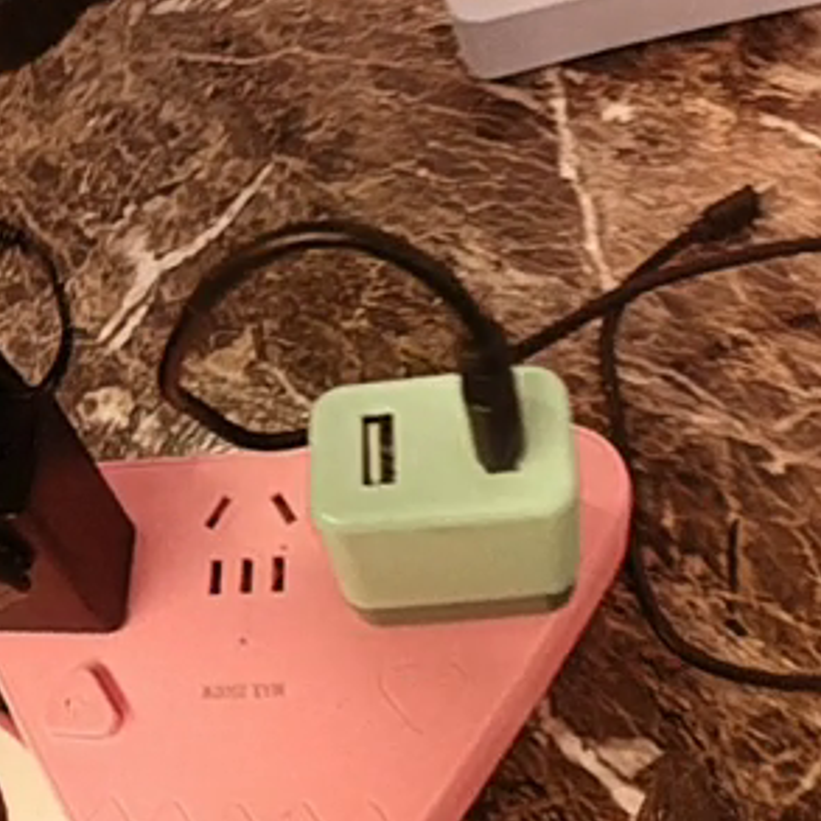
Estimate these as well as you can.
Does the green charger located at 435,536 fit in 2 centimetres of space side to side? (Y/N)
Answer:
N
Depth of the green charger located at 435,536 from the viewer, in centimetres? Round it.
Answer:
14 centimetres
